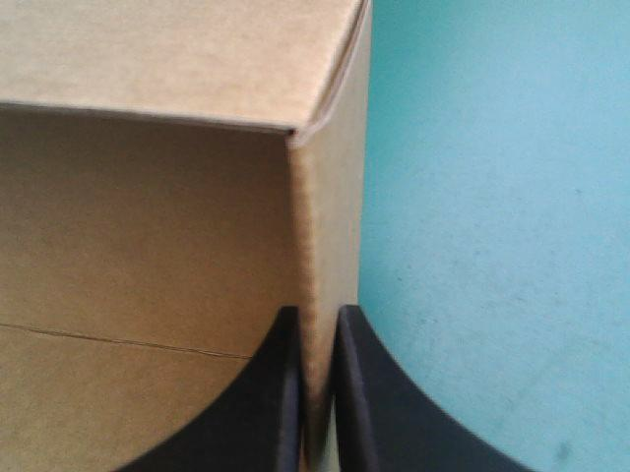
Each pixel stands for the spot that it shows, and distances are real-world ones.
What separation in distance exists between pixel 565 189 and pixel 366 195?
0.118 meters

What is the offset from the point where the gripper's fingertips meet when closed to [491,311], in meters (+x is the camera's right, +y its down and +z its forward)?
(0.099, 0.023, 0.153)

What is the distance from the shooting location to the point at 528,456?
248 mm

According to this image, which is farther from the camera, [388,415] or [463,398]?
[463,398]

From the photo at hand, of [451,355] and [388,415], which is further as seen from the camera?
[451,355]

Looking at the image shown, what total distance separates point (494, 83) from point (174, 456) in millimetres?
324

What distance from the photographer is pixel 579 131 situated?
1.005ft

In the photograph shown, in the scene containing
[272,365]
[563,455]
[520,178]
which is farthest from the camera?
[520,178]

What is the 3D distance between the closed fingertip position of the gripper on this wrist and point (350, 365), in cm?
3.4

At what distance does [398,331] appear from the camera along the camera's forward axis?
279 millimetres

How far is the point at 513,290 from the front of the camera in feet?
0.910

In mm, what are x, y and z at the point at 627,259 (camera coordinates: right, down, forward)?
(175, 26, 274)

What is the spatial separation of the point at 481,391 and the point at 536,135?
0.529 feet

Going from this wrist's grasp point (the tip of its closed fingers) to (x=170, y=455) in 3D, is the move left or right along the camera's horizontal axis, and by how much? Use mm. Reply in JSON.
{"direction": "left", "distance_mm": 20}

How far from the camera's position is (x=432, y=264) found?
0.290 m

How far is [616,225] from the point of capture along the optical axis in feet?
0.924

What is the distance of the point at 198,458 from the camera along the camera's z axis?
0.201 feet

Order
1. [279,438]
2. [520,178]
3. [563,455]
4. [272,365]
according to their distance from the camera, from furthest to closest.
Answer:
[520,178], [563,455], [272,365], [279,438]

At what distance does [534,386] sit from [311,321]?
22.1 cm

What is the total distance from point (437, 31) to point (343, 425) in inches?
12.79

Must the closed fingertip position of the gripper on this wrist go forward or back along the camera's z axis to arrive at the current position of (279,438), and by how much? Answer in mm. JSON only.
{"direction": "back", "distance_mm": 55}

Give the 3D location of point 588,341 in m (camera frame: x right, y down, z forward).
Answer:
(0.146, 0.069, 0.262)

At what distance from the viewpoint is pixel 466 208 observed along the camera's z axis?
11.79 inches

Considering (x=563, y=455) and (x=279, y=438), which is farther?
(x=563, y=455)

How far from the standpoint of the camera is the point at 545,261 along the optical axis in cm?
28.1

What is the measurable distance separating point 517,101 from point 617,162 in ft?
0.230

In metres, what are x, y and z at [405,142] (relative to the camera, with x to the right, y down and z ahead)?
(0.060, -0.047, 0.323)
